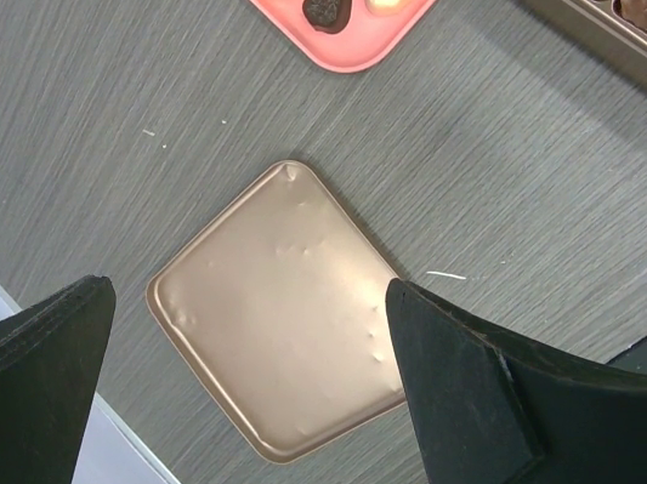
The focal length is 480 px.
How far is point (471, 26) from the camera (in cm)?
27.4
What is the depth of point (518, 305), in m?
0.296
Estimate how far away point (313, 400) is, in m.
0.367
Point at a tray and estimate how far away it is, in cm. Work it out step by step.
Pixel: (271, 302)
Endpoints: (212, 223), (370, 418)
Size in the image = sqrt((370 - 212)^2 + (418 - 223)^2) = 251 px
Physical size: about 18.7 cm
Depth = focal length * physical size / size in the image = 480 * 18.7 / 251 = 35.8 cm
